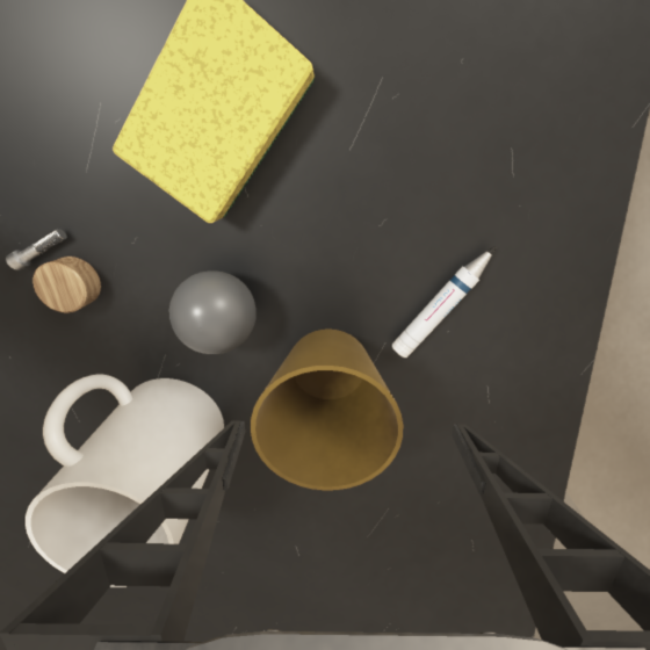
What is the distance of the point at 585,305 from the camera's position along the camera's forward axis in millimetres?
283

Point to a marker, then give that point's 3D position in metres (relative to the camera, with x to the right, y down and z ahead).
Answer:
(441, 304), at (0.082, -0.014, 0.271)

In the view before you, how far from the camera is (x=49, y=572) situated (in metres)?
0.413

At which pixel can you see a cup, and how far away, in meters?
(326, 416), 0.300 meters

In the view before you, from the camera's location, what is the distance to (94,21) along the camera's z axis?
8.82 inches

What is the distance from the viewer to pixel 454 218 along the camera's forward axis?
262 mm

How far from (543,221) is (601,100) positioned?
74mm

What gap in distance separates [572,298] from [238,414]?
0.910 feet

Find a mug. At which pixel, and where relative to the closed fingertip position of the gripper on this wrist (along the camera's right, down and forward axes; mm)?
(117, 463), offset (-131, 46, 93)

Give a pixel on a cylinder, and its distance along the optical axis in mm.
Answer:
(66, 283), 265 mm

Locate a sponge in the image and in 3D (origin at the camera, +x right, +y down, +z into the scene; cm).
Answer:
(214, 105), at (-6.2, -12.2, 21.3)

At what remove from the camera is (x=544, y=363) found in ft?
0.992

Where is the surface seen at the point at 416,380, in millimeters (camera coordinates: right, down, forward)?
(74, 45, 311)

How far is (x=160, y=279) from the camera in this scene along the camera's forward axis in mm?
283

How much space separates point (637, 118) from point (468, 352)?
18.0 centimetres

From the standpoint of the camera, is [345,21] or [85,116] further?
[85,116]

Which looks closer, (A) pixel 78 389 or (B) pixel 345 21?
(B) pixel 345 21

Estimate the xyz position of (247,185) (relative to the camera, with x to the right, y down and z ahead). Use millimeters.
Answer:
(-52, -94, 257)

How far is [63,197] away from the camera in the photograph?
0.862 ft

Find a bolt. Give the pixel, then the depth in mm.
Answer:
[34, 250], 267 mm

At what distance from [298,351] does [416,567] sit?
0.960 ft

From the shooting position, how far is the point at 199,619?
43.8cm
